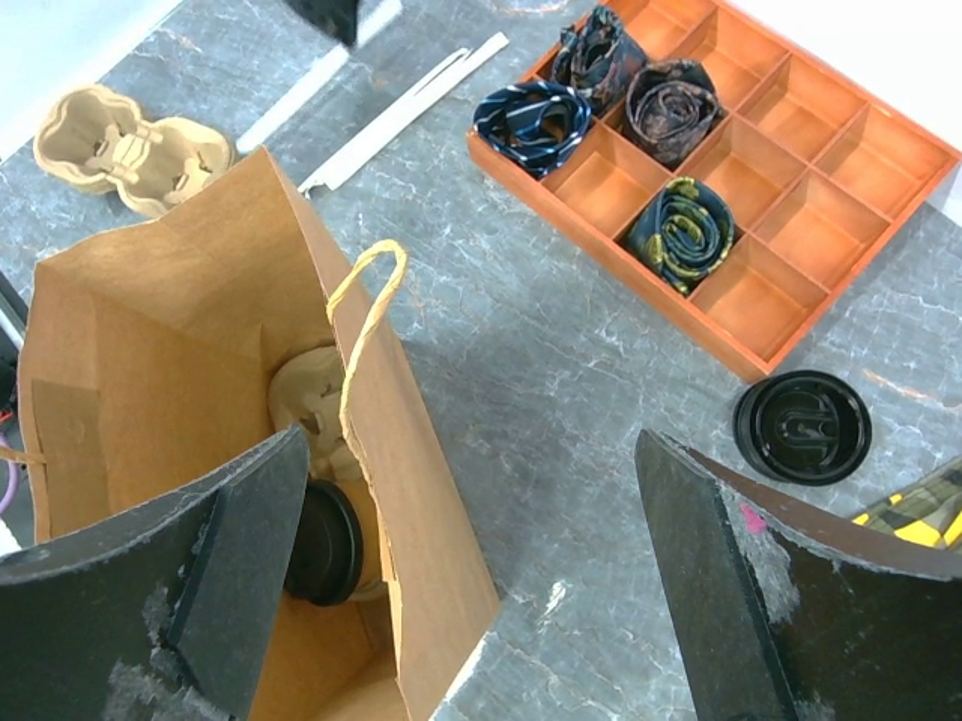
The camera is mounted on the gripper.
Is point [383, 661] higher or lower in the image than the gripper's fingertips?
lower
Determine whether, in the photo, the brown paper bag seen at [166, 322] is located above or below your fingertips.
above
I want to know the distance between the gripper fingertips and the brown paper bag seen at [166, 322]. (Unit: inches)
11.4 in
